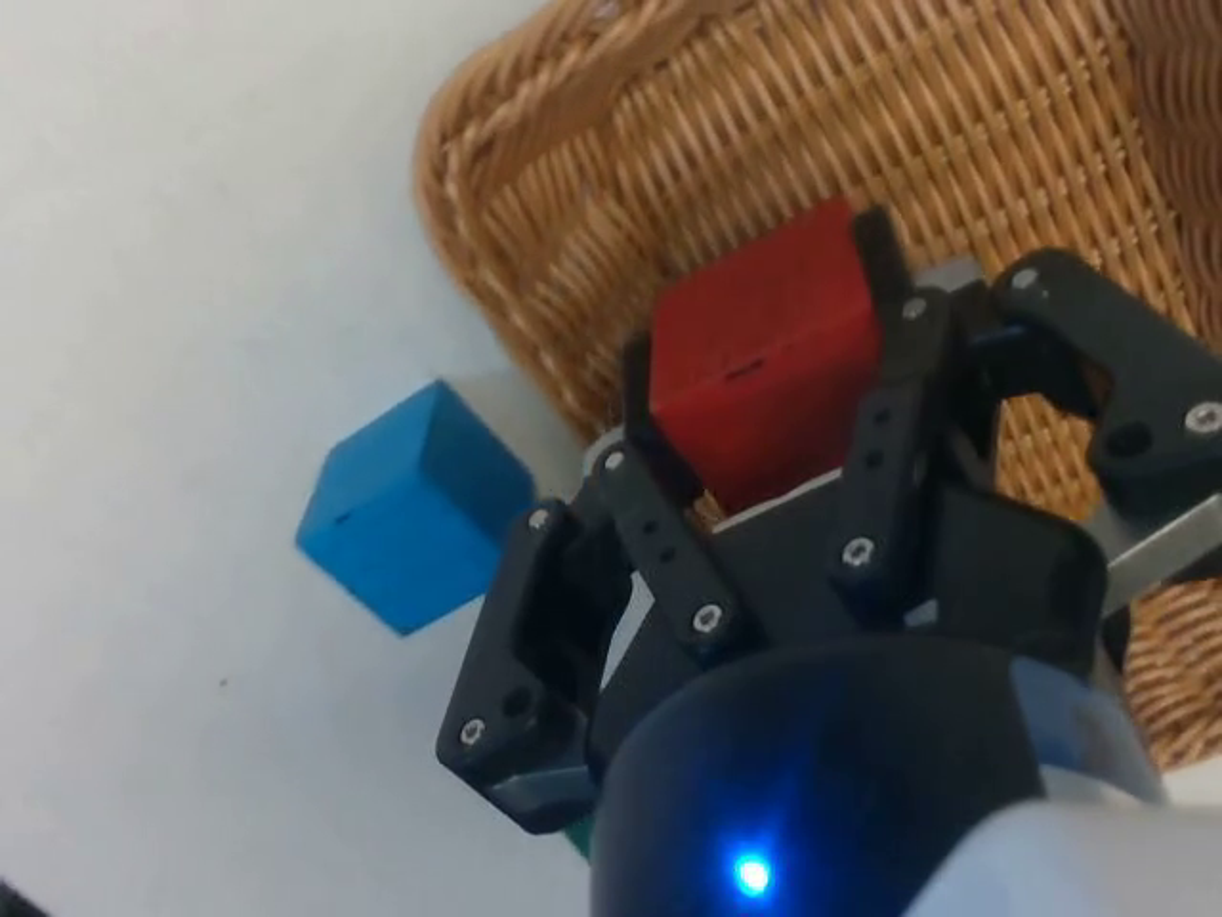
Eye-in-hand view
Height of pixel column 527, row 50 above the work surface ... 64 millimeters
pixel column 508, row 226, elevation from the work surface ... 49 millimeters
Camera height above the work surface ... 313 millimeters
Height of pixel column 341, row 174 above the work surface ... 0 millimeters
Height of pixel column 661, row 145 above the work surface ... 15 millimeters
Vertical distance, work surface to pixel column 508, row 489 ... 18 millimeters
